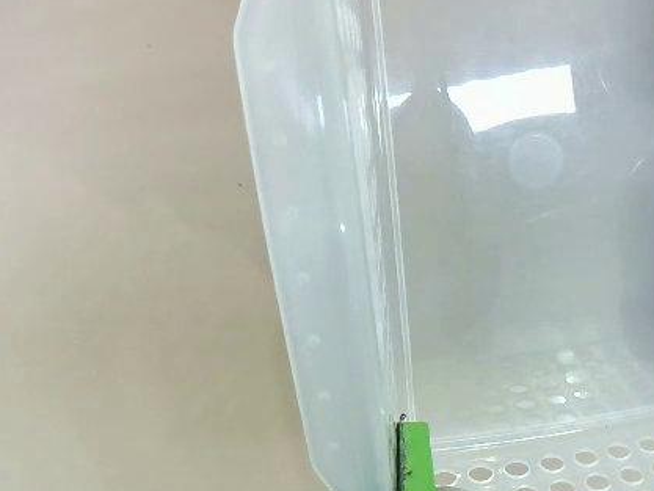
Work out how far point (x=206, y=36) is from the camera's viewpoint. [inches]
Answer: I'd say 7.7 inches.
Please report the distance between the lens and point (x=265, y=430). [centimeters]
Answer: I'd estimate 24.8 centimeters.
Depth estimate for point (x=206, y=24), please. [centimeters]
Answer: I'd say 19.3 centimeters.
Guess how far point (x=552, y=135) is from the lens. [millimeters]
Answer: Somewhere near 202 millimeters.
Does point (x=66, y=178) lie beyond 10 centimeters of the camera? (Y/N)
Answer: Y
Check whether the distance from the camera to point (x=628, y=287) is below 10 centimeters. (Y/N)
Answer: N
